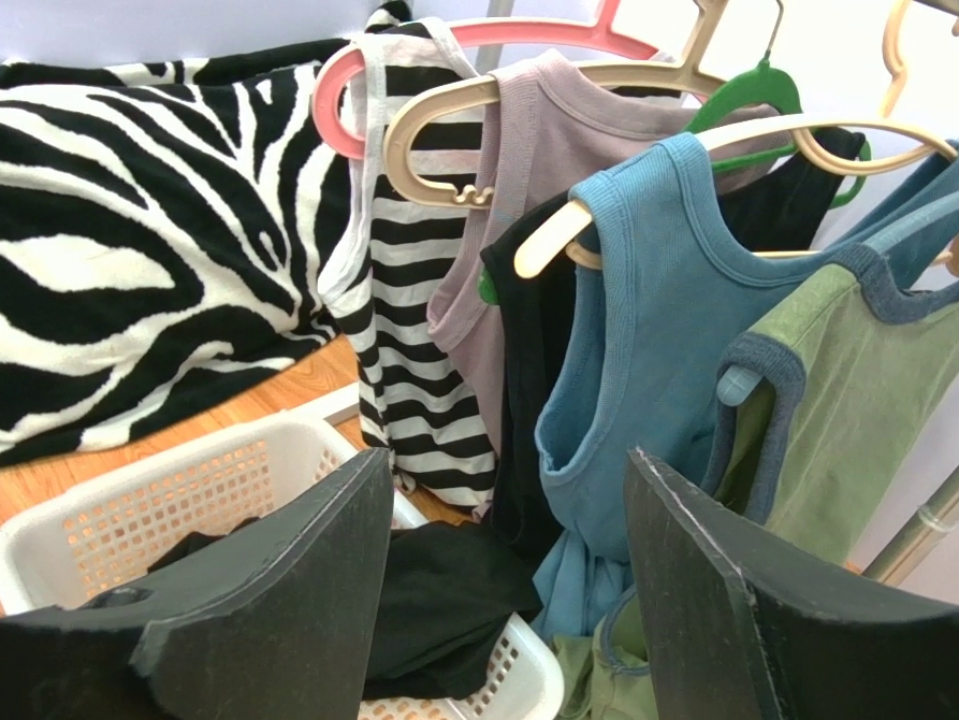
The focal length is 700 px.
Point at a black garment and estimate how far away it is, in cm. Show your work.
Pixel: (455, 584)
Opposite edges: (443, 696), (473, 524)
Span in pixels = √((473 − 443)² + (696 − 524)²) = 175 px
Real span ≈ 13.4 cm
Distance = focal length × real span / span in pixels = 700 × 13.4 / 175 = 53.6 cm
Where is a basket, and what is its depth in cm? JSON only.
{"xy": [83, 541], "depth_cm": 51.6}
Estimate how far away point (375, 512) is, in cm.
13.1
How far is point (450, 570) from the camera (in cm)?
52.7
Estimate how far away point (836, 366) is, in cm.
34.7
